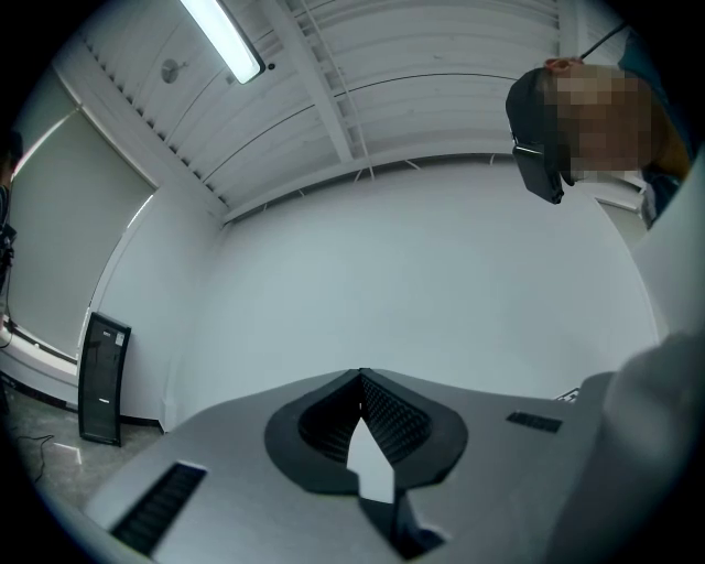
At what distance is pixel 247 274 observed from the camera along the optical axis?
1314 millimetres

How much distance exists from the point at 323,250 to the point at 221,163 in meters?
1.814

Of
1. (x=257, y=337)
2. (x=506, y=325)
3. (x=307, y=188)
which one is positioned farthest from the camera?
(x=307, y=188)

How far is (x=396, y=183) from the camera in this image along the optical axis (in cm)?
107.6

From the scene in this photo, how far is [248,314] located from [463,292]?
4.464 feet

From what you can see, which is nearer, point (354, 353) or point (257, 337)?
point (354, 353)

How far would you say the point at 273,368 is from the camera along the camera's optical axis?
85.7cm

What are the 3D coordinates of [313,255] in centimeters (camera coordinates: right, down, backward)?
(-26.9, -18.5, -109.1)

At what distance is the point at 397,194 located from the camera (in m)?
1.028

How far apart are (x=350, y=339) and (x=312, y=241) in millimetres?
736

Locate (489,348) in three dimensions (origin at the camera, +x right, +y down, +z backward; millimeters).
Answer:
(540, 263, -526)

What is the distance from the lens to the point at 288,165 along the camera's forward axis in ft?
4.836

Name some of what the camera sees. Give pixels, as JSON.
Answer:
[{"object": "black box", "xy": [101, 378]}]

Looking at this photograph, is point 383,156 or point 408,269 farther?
point 383,156

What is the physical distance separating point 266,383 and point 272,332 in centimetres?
31.9

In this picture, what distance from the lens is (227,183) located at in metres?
1.660

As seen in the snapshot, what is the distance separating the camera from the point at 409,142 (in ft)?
3.301

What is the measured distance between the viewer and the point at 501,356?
1.612 feet
